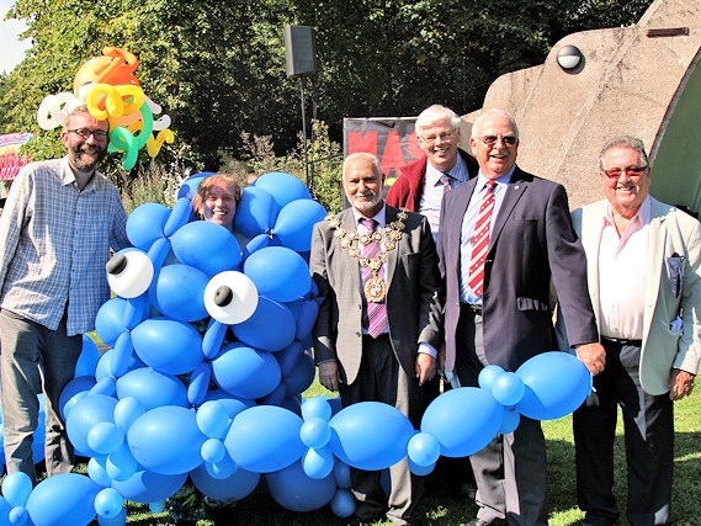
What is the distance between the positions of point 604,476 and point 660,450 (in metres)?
0.31

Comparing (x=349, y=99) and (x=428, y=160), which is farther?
(x=349, y=99)

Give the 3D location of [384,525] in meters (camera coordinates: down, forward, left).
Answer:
(1.31, 3.71, -0.17)

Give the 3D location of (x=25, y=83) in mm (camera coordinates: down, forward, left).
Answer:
(-4798, 20029, 8671)

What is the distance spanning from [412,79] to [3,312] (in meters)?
20.6

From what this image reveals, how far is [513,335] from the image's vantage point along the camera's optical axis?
11.1ft

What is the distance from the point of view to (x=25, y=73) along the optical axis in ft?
67.3

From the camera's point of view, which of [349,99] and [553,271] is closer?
[553,271]

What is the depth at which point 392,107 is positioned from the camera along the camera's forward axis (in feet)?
77.0

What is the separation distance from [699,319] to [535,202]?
0.89m

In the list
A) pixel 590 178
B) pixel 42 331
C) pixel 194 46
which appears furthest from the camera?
pixel 194 46

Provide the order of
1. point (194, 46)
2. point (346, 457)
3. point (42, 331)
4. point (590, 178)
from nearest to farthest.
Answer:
point (346, 457)
point (42, 331)
point (590, 178)
point (194, 46)

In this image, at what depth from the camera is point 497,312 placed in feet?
11.1

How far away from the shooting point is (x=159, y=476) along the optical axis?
3.40 metres

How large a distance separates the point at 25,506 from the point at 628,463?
2.73m

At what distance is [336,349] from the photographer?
3.66 m

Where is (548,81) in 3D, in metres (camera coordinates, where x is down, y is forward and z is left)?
(-2.29, 9.36, -2.51)

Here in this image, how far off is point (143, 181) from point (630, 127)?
960 cm

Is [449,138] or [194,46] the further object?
[194,46]

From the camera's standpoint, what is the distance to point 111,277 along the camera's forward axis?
11.5 feet

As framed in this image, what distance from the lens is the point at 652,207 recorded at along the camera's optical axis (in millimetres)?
3336

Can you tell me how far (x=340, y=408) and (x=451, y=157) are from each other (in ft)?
4.79

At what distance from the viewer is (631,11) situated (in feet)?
68.6
